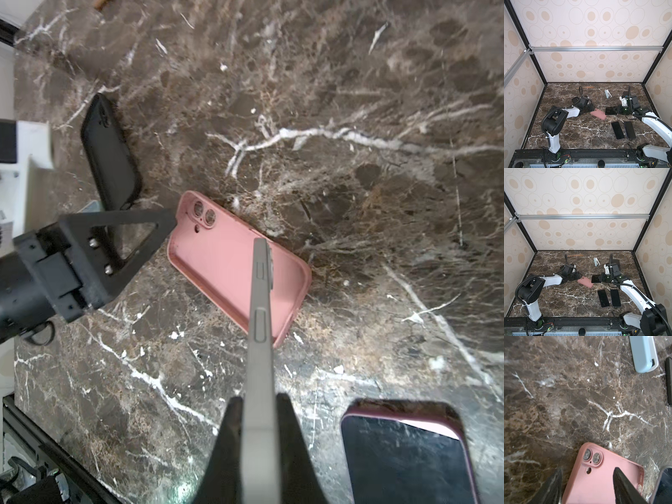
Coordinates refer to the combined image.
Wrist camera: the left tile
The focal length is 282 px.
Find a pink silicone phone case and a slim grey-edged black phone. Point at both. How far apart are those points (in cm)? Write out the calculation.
Pink silicone phone case: at (224, 261), depth ~ 25.8 cm
Slim grey-edged black phone: at (261, 322), depth ~ 10.6 cm
Difference across the image ~ 3.7 cm
Depth difference = 25.8 - 10.6 = 15.2 cm
Total distance = sqrt(difference across the image**2 + depth difference**2) = sqrt(3.7**2 + 15.2**2) = 15.6 cm
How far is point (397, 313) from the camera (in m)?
0.179
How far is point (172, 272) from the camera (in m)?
0.299
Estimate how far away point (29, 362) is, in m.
0.530
